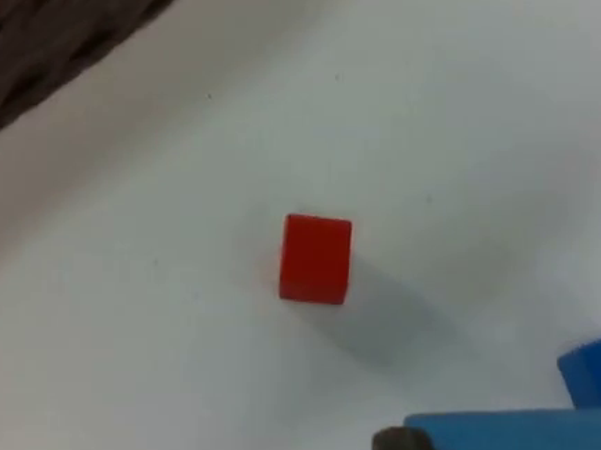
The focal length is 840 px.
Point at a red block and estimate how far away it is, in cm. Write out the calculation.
Location: (317, 259)
Endpoints: (311, 302), (320, 216)
Span in the image = sqrt((320 - 311)**2 + (302 - 216)**2) = 86 px
True span ~ 3.8 cm
Distance from the camera = focal length * true span / span in the image = 840 * 3.8 / 86 = 37.1 cm
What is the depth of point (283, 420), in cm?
35.2
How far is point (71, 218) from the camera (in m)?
0.377
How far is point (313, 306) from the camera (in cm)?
36.9
